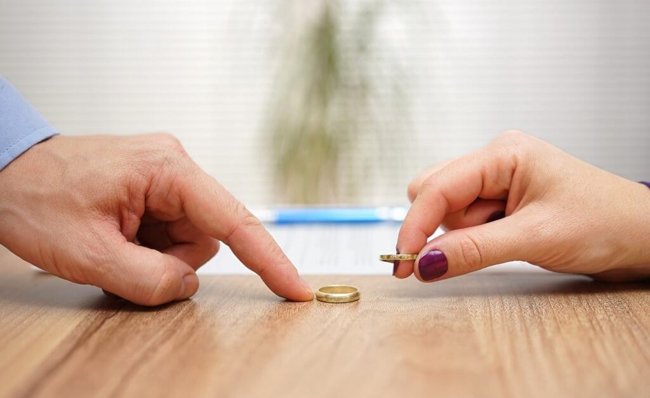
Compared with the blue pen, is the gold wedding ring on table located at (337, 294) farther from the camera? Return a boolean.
false

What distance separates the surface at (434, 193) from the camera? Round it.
The surface at (434, 193) appears at a camera distance of 0.49 m.

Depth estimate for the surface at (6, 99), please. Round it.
The surface at (6, 99) lies at roughly 0.48 m from the camera.

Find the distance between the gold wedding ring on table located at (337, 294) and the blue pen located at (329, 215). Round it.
The gold wedding ring on table located at (337, 294) and the blue pen located at (329, 215) sit about 0.28 m from each other.

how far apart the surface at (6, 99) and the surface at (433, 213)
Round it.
The segment joining the surface at (6, 99) and the surface at (433, 213) has a length of 0.23 m.

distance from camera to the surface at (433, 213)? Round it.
The surface at (433, 213) has a depth from the camera of 0.49 m.

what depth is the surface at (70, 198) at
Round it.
The estimated depth of the surface at (70, 198) from the camera is 0.45 m.

